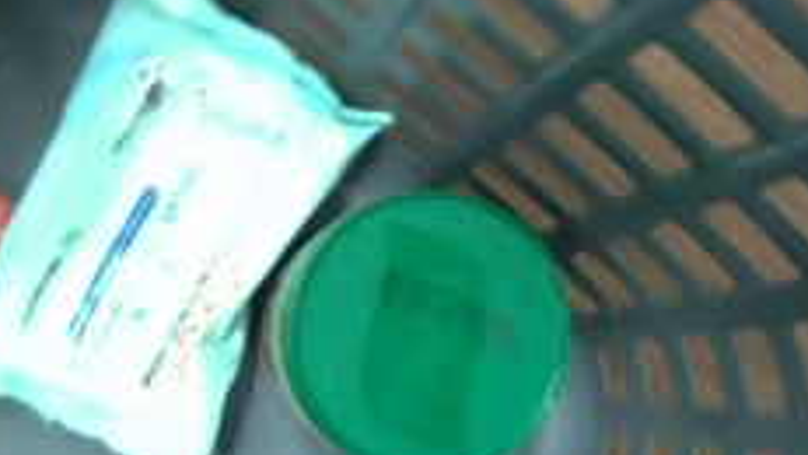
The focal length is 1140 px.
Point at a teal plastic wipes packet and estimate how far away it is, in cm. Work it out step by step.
Pixel: (208, 138)
Endpoints: (70, 430), (262, 33)
Size in pixels = sqrt((262 - 70)^2 + (430 - 33)^2) = 441 px
Actual size ≈ 12.1 cm
Distance from the camera = focal length * actual size / size in pixels = 1140 * 12.1 / 441 = 31.3 cm
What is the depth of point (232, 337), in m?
0.315
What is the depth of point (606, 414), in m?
0.330
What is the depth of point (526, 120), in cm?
26.0
